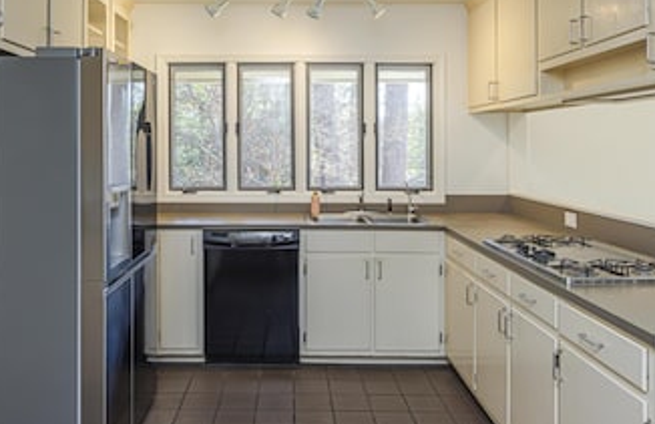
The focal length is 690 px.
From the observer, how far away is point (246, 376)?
14.7 ft

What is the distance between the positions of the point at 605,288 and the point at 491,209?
2.70m

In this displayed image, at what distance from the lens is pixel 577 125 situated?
4.44 m

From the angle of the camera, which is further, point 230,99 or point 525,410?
point 230,99

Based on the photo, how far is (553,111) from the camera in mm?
4628

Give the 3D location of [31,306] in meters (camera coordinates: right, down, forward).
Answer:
(-1.21, 0.39, 2.76)

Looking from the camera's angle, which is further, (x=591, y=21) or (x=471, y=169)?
(x=471, y=169)

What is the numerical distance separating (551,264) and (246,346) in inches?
90.6

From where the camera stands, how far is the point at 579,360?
2521 mm

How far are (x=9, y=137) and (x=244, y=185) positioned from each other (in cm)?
255

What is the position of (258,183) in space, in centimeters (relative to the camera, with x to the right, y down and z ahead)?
(-53, -21, 514)

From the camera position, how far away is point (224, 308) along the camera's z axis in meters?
4.58

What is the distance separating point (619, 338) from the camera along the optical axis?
221 centimetres

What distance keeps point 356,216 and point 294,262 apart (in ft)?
1.99

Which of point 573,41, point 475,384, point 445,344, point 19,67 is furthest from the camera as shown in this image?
point 445,344

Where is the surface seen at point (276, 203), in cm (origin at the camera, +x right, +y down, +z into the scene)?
(-39, -7, 513)

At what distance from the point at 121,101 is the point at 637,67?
217cm

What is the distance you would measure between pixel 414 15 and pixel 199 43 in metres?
1.60

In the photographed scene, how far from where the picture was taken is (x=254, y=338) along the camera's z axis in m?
4.63

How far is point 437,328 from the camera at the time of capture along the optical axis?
186 inches

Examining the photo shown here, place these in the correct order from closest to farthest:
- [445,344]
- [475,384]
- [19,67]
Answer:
[19,67] → [475,384] → [445,344]

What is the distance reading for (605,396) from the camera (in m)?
2.32

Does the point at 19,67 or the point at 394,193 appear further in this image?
the point at 394,193
